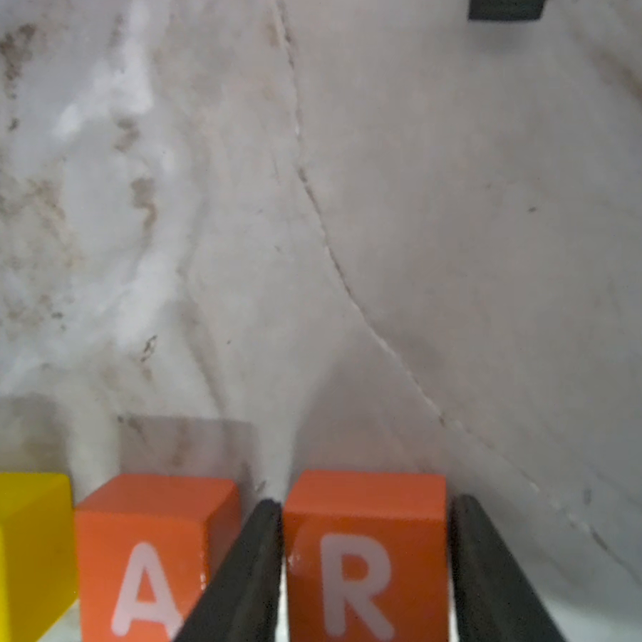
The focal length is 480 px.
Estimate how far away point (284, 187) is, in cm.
10.1
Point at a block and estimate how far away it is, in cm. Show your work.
Position in the image: (365, 526)
Edges: (287, 575), (448, 574)
Apparent span = √((448 − 287)² + (575 − 574)²) = 161 px
Real span ≈ 2.8 cm
Depth = focal length × real span / apparent span = 480 × 2.8 / 161 = 8.3 cm
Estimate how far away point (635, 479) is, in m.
0.091
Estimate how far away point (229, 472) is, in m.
0.106
